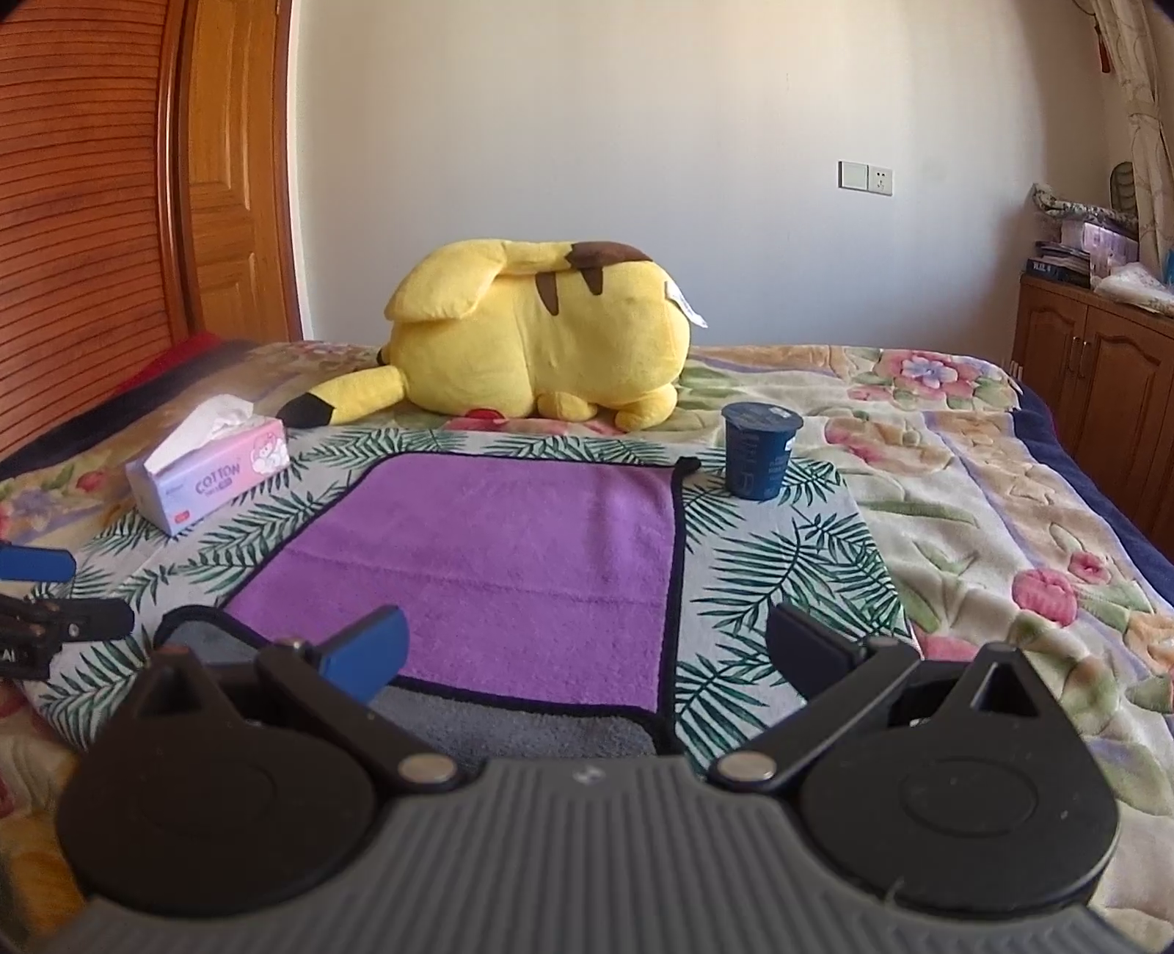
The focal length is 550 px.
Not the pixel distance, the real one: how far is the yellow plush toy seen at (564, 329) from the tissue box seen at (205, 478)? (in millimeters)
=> 409 mm
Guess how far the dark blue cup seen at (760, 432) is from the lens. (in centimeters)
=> 39.4 cm
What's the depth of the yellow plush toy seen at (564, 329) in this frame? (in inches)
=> 23.6 in
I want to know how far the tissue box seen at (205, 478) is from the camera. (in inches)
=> 15.1 in
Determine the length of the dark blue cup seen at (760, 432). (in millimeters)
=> 80 mm
